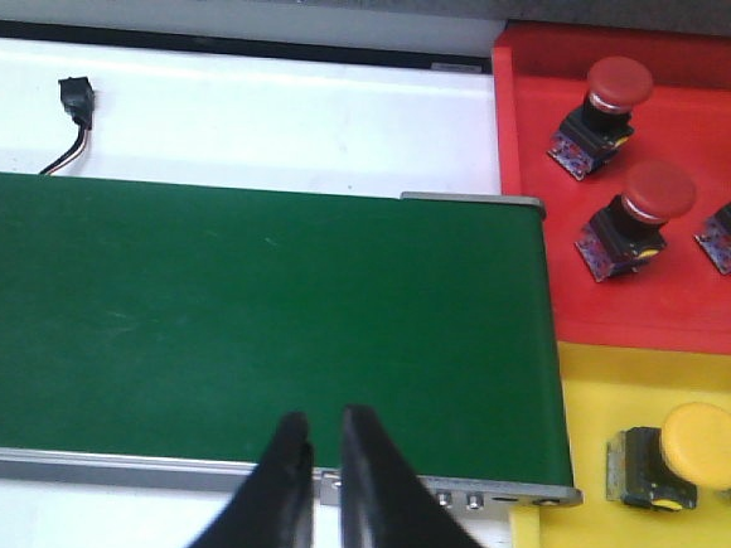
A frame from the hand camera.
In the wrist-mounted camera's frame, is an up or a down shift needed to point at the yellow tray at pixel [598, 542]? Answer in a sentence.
I'd say down.
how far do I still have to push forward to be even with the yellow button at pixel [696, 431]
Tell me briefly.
13.6 centimetres forward.
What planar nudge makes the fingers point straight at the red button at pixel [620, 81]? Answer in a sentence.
Jog 17.0 centimetres to the right and 5.6 centimetres up.
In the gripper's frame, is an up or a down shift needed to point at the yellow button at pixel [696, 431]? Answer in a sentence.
For pointing at the yellow button at pixel [696, 431], the required vertical shift in the gripper frame is down.
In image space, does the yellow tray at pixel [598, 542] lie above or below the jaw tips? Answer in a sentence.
In the photo, the yellow tray at pixel [598, 542] is below the jaw tips.
